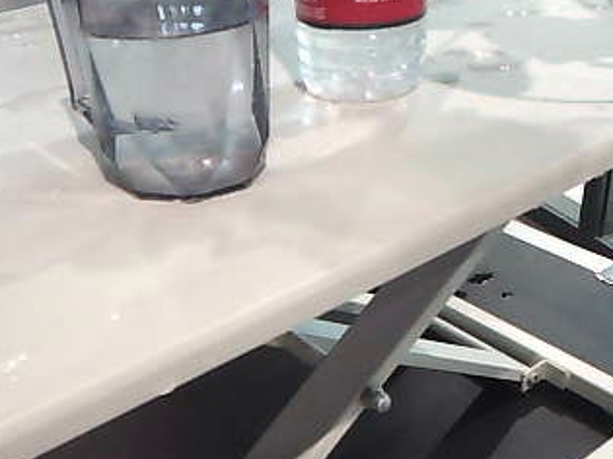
larger camera distance the spot at column 141, row 370 or the spot at column 236, row 88: The spot at column 236, row 88
the spot at column 133, row 240 depth: 13 inches
dist the spot at column 63, row 413 to the spot at column 370, row 107: 10 inches
depth at the spot at column 370, row 107: 17 inches
farther item, the spot at column 63, row 413 vs the spot at column 479, row 343: The spot at column 479, row 343
